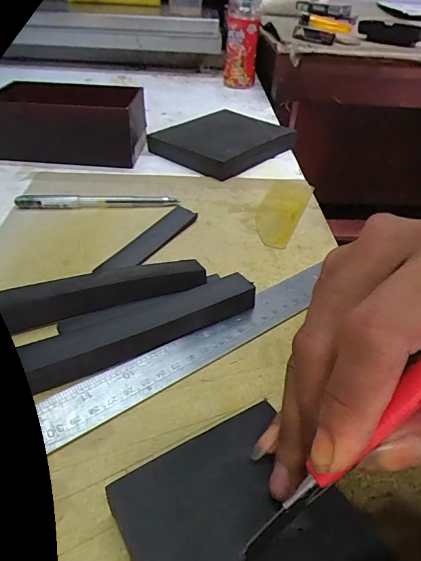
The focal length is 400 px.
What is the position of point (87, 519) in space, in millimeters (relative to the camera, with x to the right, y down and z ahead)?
(-52, 102, 172)

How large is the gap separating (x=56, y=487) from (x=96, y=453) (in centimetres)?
2.2

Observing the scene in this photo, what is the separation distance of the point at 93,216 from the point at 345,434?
12.28 inches

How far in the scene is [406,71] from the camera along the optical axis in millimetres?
632

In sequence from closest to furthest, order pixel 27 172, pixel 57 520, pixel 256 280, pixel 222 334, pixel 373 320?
1. pixel 373 320
2. pixel 57 520
3. pixel 222 334
4. pixel 256 280
5. pixel 27 172

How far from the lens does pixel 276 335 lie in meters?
0.260

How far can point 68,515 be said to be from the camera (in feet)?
0.568

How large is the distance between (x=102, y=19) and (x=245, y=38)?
35.5 cm

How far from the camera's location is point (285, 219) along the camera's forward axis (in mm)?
376

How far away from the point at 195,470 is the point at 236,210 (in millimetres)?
265

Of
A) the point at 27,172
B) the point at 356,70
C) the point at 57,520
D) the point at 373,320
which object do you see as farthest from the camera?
the point at 356,70

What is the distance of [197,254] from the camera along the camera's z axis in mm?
330

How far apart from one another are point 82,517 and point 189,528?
51 mm

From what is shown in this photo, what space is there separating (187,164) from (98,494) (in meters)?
0.365

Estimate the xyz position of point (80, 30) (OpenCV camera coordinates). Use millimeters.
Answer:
(-284, -547, 886)

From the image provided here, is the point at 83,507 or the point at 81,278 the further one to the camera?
the point at 81,278

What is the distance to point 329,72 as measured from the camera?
2.099ft

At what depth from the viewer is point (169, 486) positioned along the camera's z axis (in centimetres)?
16.4

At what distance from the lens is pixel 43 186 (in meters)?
0.424

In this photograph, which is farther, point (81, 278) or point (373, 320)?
point (81, 278)

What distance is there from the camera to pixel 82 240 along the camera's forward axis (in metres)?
0.341

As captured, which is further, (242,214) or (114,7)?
(114,7)

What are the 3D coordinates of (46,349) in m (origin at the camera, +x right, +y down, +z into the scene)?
(-0.091, 0.038, 0.224)
